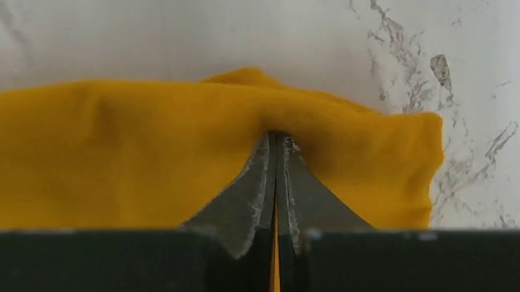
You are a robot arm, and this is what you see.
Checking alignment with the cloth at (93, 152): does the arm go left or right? Left.
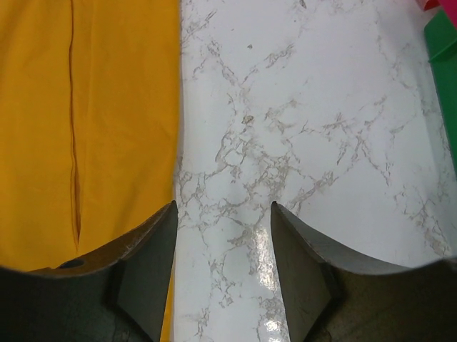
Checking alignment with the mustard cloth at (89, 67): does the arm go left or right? Left.
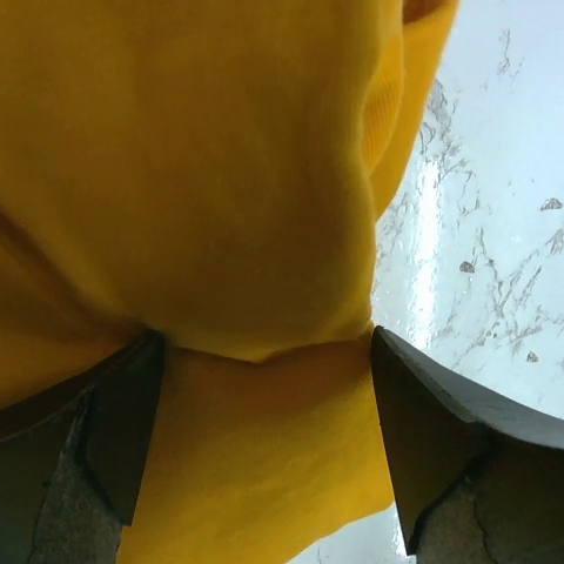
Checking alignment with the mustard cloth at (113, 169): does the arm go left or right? Left.
